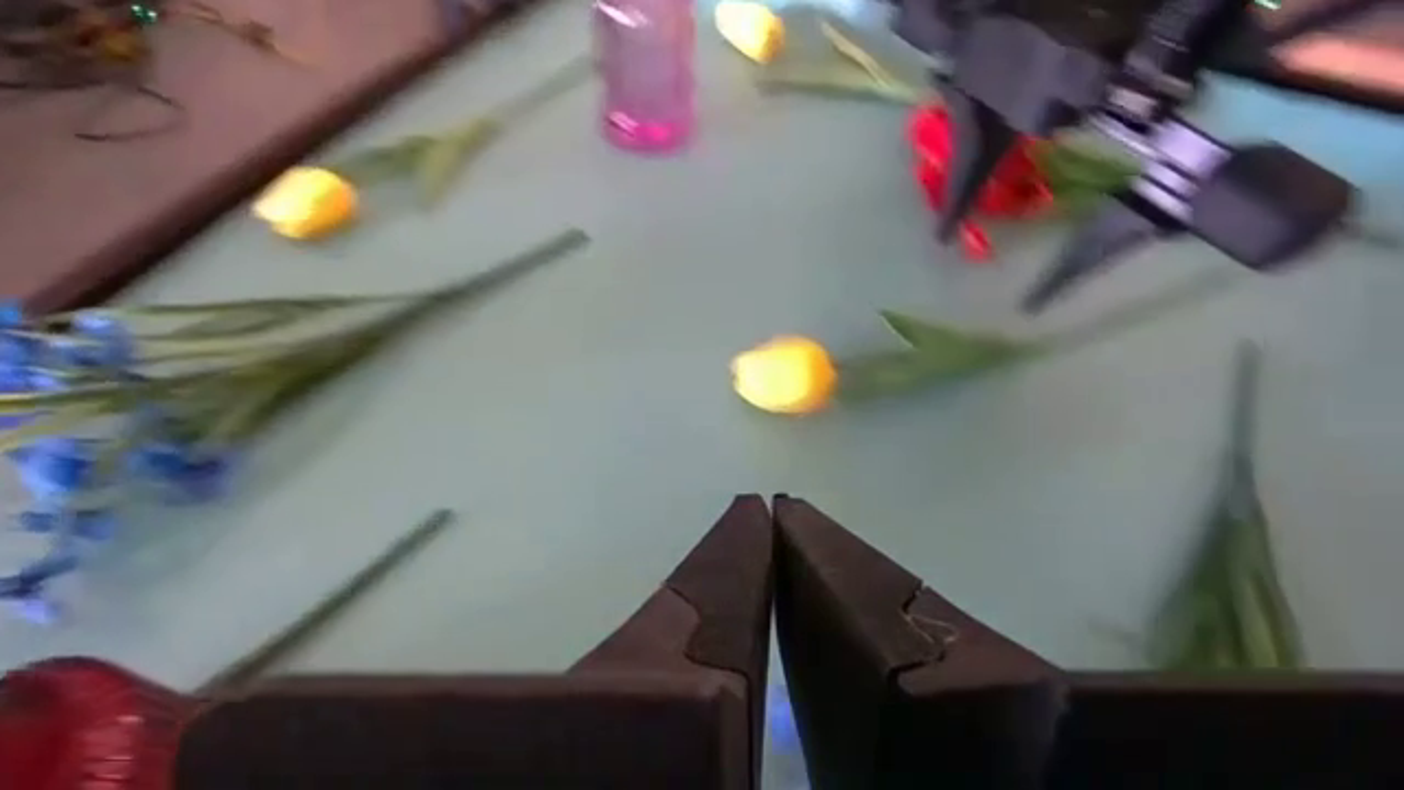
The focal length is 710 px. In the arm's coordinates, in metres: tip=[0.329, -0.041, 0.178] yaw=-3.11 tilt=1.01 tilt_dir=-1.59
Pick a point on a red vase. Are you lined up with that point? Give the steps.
Red vase: pixel (91, 720)
Where the gripper would land if it went straight down: (702, 770)
Offset right in the image ≈ -0.157 m
Offset up in the image ≈ -0.006 m, after correcting for the viewing angle (in raw pixels, the point is above the landing spot)
Image right, in the arm's axes = (cos(yaw), sin(yaw)) = (cos(-3.11), sin(-3.11)) = (-1.000, -0.032)
Image up, in the arm's axes = (-sin(yaw), cos(yaw)) = (0.032, -1.000)
Move = offset right × image right + offset up × image up = -0.157 × (-1.000, -0.032) + (-0.006) × (0.032, -1.000) = (0.157, 0.011) m
New position = tip + move = (0.329, -0.041) + (0.157, 0.011) = (0.486, -0.030) m
Distance to move = √(0.157² + 0.011²) = 0.157 m
Lined up (within 0.02 m)? 0.157 ≥ 0.02, so no
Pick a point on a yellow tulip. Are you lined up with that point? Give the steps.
Yellow tulip: pixel (782, 371)
Where the gripper would land if it went straight down: (702, 770)
Offset right in the image ≈ 0.035 m
Offset up in the image ≈ 0.165 m
Image right, in the arm's axes = (cos(yaw), sin(yaw)) = (cos(-3.11), sin(-3.11)) = (-1.000, -0.032)
Image up, in the arm's axes = (-sin(yaw), cos(yaw)) = (0.032, -1.000)
Move = offset right × image right + offset up × image up = 0.035 × (-1.000, -0.032) + 0.165 × (0.032, -1.000) = (-0.030, -0.166) m
New position = tip + move = (0.329, -0.041) + (-0.030, -0.166) = (0.299, -0.207) m
Distance to move = √((-0.030)² + (-0.166)²) = 0.169 m
Lined up (within 0.02 m)? 0.169 ≥ 0.02, so no
